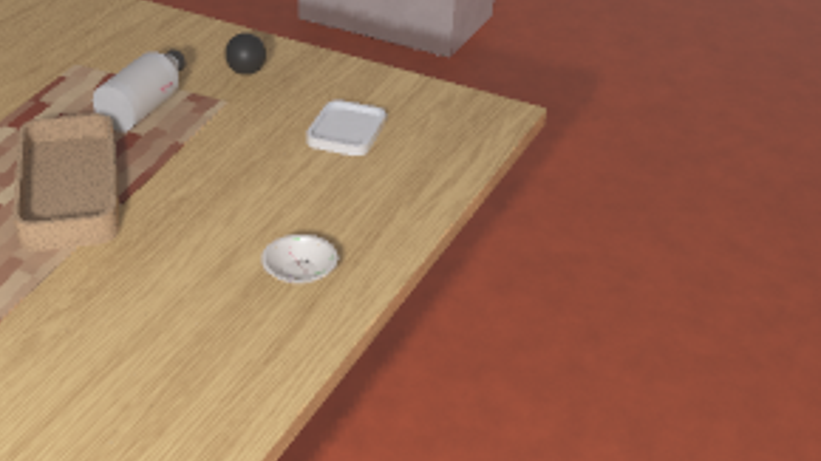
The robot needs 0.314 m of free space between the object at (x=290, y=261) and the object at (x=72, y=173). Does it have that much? No
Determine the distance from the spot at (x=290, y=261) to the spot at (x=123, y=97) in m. 0.338
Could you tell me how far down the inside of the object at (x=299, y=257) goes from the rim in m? 0.017
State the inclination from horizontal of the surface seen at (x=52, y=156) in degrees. 1
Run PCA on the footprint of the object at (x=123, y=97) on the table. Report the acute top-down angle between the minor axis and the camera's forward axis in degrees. 66
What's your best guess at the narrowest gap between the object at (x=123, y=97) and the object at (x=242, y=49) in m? 0.056
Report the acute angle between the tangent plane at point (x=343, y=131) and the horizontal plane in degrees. 4
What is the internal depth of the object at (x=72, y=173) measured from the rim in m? 0.030
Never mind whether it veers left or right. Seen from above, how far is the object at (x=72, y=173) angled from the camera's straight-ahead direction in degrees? 15
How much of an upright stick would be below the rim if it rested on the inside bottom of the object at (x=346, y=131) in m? 0.009
